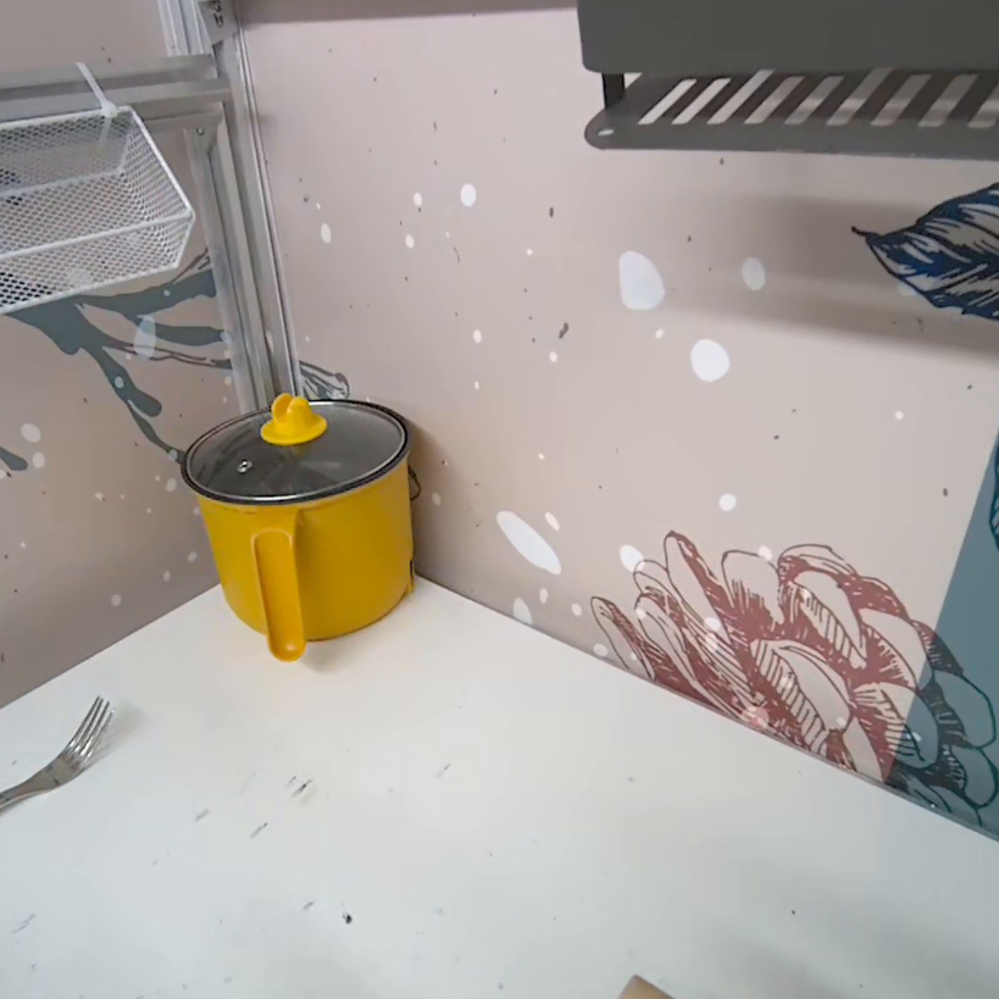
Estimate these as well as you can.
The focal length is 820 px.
Operator: Using the yellow pot at 297,475 as the anchor, say whether the fork at 85,743 is right or left of it in the image.
Robot: Left.
Operator: Would you say the yellow pot at 297,475 is narrower than 3 inches?
Robot: Nope.
Operator: On screen, must the yellow pot at 297,475 move down or up to reach the fork at 85,743?
Robot: Down.
